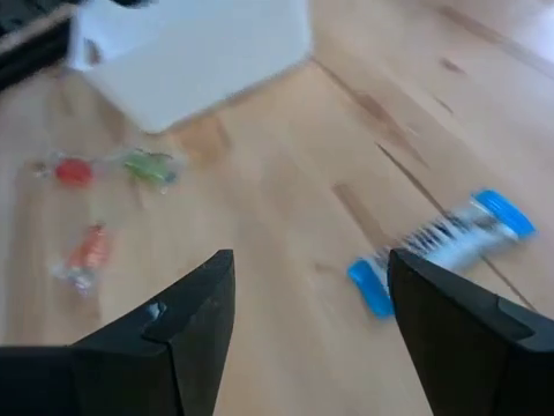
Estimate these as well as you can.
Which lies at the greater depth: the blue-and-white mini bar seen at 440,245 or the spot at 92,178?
The spot at 92,178 is further.
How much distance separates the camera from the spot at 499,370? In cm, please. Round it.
It's roughly 6 cm from the lens.
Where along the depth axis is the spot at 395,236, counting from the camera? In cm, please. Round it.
The camera is 22 cm from the spot at 395,236.
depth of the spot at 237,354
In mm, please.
It's about 210 mm away.
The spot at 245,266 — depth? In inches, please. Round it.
It's 9 in away.
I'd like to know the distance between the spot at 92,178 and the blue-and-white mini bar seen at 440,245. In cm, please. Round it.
Close to 29 cm.
